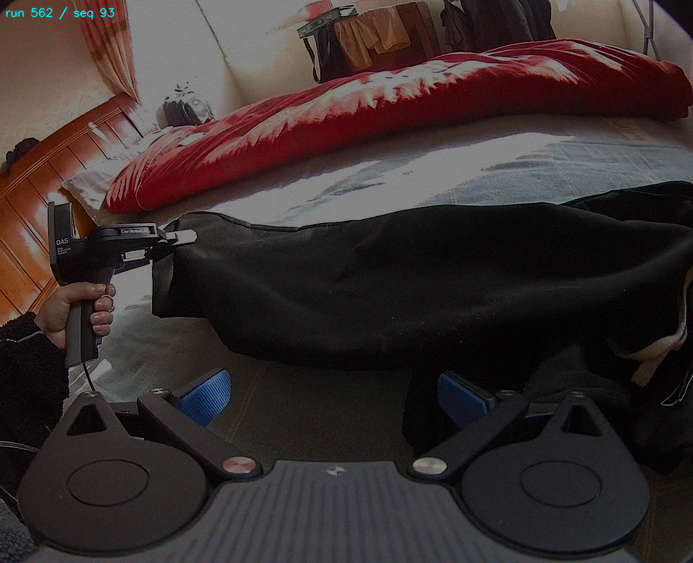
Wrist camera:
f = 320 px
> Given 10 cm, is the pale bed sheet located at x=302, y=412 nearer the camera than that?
no
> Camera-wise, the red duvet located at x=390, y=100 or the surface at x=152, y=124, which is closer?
red duvet located at x=390, y=100
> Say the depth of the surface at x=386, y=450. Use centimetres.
19.3
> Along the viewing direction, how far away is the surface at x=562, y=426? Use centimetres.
6.3
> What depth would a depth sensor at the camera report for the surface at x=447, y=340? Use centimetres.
14.9
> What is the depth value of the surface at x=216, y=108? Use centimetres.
189.5
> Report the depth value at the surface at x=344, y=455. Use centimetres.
19.9
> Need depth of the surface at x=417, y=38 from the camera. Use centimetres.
123.3
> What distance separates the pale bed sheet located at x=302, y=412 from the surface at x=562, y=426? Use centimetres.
19.9
